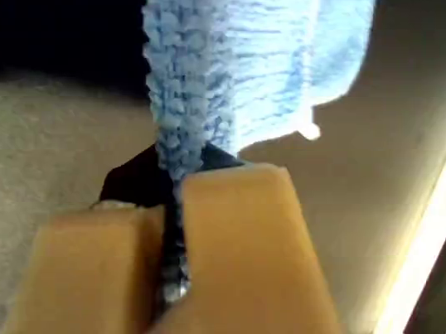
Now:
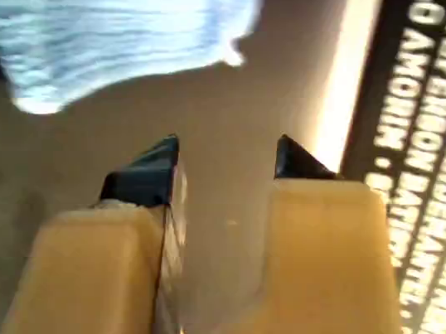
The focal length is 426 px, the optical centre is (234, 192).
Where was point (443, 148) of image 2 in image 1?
out of view
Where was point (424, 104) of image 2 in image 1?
out of view
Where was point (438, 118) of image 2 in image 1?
out of view
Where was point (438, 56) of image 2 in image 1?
out of view
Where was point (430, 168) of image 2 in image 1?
out of view
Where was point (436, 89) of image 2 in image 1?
out of view
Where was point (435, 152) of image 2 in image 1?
out of view
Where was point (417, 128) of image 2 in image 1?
out of view
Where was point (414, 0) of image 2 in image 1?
out of view
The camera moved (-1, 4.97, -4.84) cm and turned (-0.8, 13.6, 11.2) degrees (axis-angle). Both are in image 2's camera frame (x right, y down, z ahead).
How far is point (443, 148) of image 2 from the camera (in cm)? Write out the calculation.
In image 1: out of view, so can't triangulate
Estimated depth ≈ 52.2 cm
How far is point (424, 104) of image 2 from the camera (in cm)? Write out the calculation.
In image 1: out of view, so can't triangulate
Estimated depth ≈ 51.6 cm
